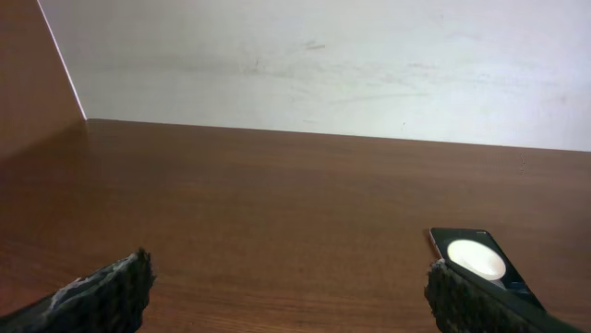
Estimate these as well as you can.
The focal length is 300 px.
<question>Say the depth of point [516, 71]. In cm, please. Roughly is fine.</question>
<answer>53 centimeters</answer>
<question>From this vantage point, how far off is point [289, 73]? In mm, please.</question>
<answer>580 millimeters</answer>
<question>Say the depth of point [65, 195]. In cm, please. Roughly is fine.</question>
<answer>42 centimeters</answer>
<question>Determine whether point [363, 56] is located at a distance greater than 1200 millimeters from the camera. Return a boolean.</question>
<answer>false</answer>
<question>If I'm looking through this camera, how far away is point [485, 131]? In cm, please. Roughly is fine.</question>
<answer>58 centimeters</answer>
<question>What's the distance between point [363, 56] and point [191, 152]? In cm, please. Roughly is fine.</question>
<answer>36 centimeters</answer>
